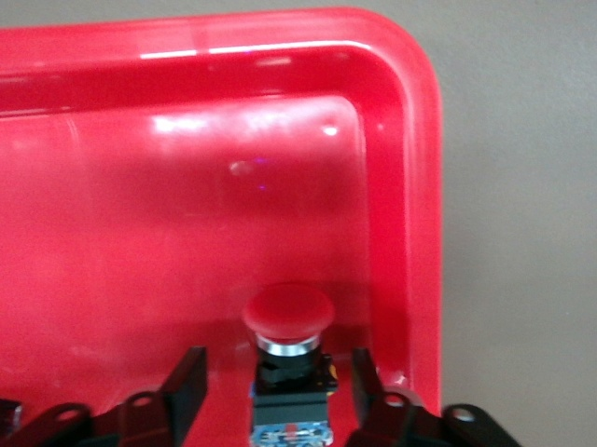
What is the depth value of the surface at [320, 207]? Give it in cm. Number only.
16.6
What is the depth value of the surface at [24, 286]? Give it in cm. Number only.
16.4
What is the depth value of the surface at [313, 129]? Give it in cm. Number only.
15.6
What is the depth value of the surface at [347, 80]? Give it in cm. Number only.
14.2
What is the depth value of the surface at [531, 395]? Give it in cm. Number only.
20.7
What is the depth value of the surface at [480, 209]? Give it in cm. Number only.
17.4
